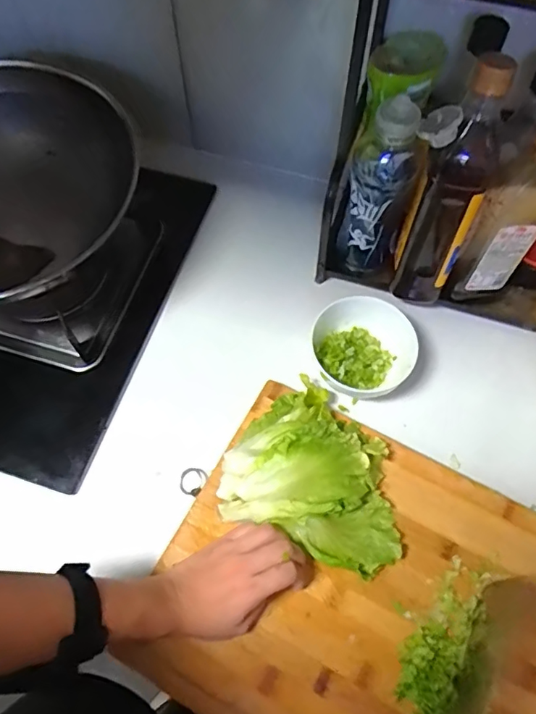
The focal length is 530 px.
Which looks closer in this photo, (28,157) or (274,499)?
(274,499)

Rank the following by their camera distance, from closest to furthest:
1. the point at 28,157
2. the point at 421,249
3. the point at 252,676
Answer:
the point at 252,676 < the point at 421,249 < the point at 28,157

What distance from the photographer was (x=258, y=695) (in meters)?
0.47

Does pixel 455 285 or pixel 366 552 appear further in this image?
pixel 455 285

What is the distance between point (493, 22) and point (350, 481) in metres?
0.43

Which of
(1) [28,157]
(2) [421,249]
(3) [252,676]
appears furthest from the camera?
(1) [28,157]

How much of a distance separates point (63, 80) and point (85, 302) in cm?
25.0

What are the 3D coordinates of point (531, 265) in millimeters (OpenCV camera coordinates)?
(296, -103, 597)

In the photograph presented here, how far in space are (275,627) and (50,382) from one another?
35.6cm

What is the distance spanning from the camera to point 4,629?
1.082 feet

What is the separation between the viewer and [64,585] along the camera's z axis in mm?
394

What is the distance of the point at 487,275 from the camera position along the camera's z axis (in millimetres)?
578

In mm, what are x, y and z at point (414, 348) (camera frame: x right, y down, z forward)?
(154, -9, 559)

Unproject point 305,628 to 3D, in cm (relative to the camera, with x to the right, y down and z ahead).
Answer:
(3.4, 24.8, 48.4)

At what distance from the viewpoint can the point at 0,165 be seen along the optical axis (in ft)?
2.19

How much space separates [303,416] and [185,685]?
0.26 meters

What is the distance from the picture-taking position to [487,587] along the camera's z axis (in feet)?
1.62

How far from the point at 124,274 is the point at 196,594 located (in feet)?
1.22

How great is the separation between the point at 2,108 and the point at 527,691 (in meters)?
0.80

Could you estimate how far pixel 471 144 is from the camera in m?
0.49

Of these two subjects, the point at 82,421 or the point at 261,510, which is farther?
the point at 82,421

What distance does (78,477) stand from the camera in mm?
558

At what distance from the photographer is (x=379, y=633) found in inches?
18.99
